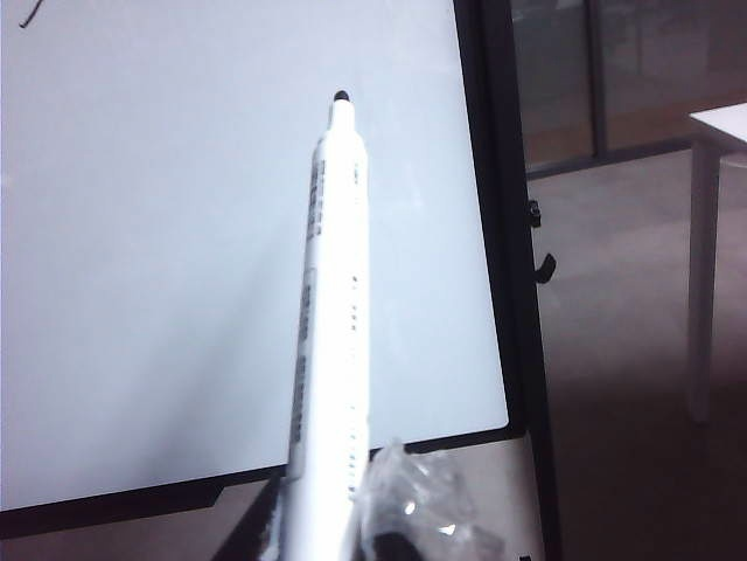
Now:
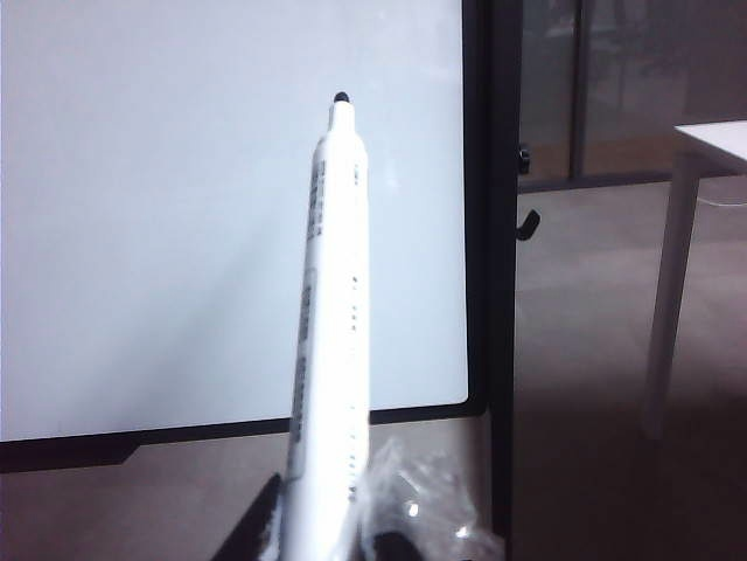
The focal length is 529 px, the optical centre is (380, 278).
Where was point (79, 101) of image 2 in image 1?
[145, 215]
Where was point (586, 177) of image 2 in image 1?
[611, 152]
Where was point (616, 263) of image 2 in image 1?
[649, 240]
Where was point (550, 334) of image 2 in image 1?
[587, 321]
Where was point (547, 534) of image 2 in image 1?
[601, 522]
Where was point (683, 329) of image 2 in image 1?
[720, 304]
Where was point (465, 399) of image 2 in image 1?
[506, 422]
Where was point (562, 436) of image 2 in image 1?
[607, 423]
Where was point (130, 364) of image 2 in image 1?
[205, 422]
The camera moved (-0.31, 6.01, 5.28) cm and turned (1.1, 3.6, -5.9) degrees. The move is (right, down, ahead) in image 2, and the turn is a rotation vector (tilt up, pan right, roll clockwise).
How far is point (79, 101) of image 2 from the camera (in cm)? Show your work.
Same point in image 1: (145, 215)
Lens distortion: small
Without the rotation = (145, 215) rotated by (-1.1, -3.6, 5.9) degrees = (112, 197)
Shift in y = 197 - 101 = 96 px
Pixels from centre = 197 - 278 = -81 px
Depth = (focal length * move down - pixels from centre * move ahead) / shift = (529 * 6.01 - (-81) * 5.28) / 96 = (3179.29 - (-427.68)) / 96 = 3606.97 / 96 = 37.6 cm
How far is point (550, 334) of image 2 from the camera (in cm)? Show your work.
Same point in image 1: (587, 321)
Lens distortion: small
Without the rotation = (587, 321) rotated by (-1.1, -3.6, 5.9) degrees = (544, 349)
Shift in y = 349 - 334 = 15 px
Pixels from centre = 349 - 278 = 71 px
Depth = (focal length * move down - pixels from centre * move ahead) / shift = (529 * 6.01 - 71 * 5.28) / 15 = (3179.29 - 374.88) / 15 = 2804.41 / 15 = 187.0 cm
